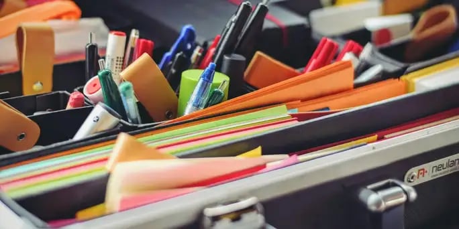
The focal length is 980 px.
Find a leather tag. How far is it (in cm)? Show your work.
Location: (35, 57)
Endpoints: (34, 23), (37, 93)
Span in pixels = √((37 − 34)² + (93 − 23)²) = 70 px
True span ≈ 6.5 cm
Depth = focal length × true span / span in pixels = 980 × 6.5 / 70 = 91.0 cm
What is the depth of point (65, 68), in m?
0.947
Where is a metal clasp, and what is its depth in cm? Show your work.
Location: (386, 195)
Endpoints: (358, 198), (415, 191)
Span in pixels = √((415 − 358)² + (198 − 191)²) = 57 px
True span ≈ 4.3 cm
Depth = focal length × true span / span in pixels = 980 × 4.3 / 57 = 73.9 cm
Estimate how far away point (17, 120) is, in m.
0.774
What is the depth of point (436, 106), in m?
0.858
